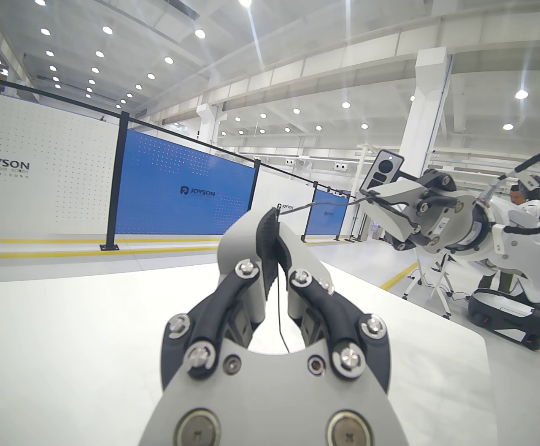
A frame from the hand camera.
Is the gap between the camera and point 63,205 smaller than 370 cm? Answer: yes
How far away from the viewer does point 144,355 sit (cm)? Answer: 23.6 cm
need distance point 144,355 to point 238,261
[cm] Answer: 24.4 cm
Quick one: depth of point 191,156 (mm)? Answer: 2127 mm
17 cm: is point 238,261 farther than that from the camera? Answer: no
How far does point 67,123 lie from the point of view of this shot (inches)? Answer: 57.0 in
